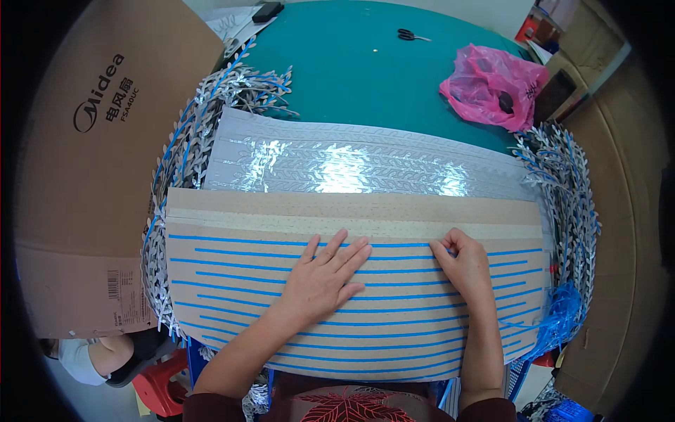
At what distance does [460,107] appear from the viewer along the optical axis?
39.8 centimetres

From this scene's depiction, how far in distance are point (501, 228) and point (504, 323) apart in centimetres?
19.8

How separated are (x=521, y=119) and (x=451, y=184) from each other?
0.911ft

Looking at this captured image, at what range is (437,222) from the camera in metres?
0.369

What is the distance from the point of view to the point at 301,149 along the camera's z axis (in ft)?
1.345

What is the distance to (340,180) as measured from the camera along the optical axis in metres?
0.393

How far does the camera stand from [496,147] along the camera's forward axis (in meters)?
0.404

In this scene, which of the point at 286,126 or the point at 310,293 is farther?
the point at 286,126

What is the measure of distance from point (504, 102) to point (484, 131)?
13.4 centimetres

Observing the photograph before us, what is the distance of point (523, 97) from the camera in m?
0.316

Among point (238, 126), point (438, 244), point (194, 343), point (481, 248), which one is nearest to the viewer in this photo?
point (481, 248)

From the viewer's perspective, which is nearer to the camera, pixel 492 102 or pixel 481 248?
pixel 481 248

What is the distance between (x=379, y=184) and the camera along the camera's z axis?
0.387 m

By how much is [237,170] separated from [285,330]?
30.6 cm

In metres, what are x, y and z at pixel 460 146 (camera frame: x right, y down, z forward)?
(0.257, -0.151, 0.403)

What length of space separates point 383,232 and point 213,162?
1.177 ft

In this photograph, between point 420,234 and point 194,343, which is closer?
point 420,234

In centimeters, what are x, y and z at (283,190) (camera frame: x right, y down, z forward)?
(-11.2, -4.7, 39.6)

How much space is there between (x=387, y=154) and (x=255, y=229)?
290 millimetres

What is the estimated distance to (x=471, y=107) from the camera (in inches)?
15.52

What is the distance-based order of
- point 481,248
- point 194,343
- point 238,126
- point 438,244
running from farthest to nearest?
point 194,343 > point 238,126 > point 438,244 > point 481,248

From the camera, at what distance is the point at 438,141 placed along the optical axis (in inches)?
15.98

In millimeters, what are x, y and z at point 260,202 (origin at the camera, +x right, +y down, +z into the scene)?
(-155, -25, 389)
